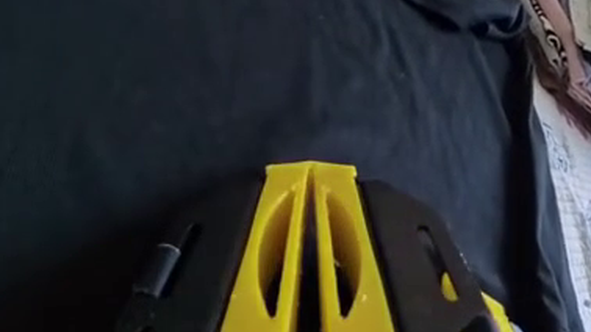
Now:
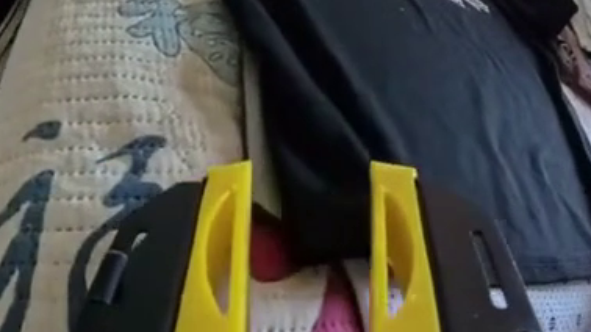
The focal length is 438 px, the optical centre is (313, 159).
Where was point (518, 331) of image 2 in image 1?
on the gripper
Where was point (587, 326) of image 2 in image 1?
out of view
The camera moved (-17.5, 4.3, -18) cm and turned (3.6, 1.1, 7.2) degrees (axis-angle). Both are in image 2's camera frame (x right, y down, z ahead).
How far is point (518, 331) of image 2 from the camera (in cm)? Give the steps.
Match in image 1: it moves with the camera, so can't triangulate
Estimated depth ≈ 7.4 cm
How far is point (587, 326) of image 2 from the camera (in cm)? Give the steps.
Match in image 1: out of view, so can't triangulate
Estimated depth ≈ 30.9 cm
